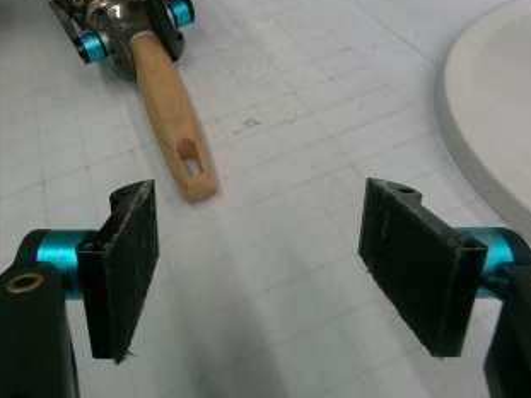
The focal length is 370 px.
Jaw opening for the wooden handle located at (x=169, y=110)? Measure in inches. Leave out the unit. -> 0.8
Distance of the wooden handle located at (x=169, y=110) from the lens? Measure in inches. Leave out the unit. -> 7.2
